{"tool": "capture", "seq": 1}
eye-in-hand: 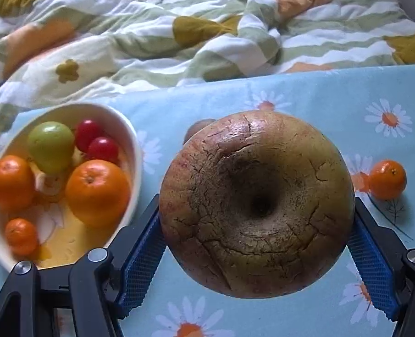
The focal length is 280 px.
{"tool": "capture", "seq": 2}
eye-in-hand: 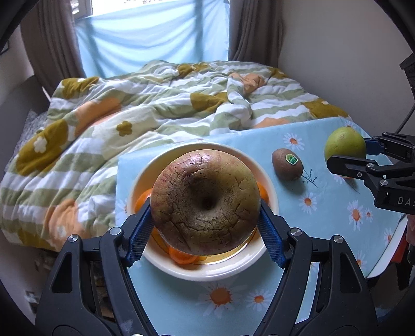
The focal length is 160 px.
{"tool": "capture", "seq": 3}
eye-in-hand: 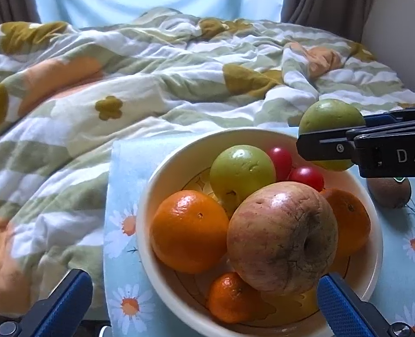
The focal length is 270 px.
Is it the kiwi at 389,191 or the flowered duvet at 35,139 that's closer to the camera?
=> the kiwi
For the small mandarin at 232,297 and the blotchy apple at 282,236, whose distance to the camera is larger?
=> the small mandarin
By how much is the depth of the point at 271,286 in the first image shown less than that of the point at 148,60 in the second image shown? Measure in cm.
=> 104.0 centimetres
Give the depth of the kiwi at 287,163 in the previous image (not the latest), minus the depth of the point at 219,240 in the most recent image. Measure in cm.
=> 6.4 centimetres
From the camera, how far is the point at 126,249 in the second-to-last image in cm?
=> 6.1 centimetres
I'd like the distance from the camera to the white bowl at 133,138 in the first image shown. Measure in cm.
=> 25.8 centimetres
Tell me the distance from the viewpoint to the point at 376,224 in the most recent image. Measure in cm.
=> 19.1 centimetres
